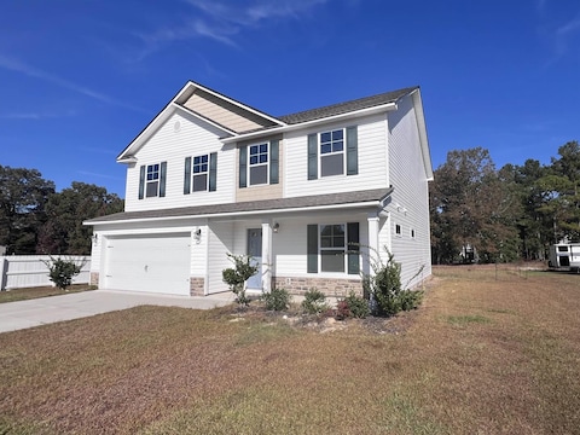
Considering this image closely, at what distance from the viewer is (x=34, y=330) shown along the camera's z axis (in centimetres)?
745

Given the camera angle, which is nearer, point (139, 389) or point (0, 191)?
point (139, 389)

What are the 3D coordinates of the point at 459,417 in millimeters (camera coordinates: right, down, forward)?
(1739, 2035, 3038)

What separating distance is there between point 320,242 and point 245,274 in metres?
2.78

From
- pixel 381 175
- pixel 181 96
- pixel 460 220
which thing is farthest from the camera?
pixel 460 220

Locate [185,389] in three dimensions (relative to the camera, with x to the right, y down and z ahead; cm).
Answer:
(-128, 215, 404)

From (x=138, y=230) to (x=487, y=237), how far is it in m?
35.8

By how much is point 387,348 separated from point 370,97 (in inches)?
381

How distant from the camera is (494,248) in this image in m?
33.4

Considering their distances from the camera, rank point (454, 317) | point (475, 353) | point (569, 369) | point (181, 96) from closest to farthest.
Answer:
point (569, 369)
point (475, 353)
point (454, 317)
point (181, 96)

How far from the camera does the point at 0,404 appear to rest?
3.94 m

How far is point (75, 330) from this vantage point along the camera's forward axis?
736 centimetres

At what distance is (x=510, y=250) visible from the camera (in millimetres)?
35516

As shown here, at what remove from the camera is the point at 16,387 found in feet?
14.4

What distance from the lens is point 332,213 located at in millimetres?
9781

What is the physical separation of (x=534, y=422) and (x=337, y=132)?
9.18 meters

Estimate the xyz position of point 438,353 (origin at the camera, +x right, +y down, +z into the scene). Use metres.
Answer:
(2.44, 2.22, 4.91)

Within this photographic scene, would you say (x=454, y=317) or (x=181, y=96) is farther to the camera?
(x=181, y=96)

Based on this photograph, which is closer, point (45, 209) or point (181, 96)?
point (181, 96)

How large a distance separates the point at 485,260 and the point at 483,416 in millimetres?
39922

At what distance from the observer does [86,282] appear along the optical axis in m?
17.8

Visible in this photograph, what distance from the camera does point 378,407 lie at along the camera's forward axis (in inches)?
131

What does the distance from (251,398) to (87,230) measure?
160ft
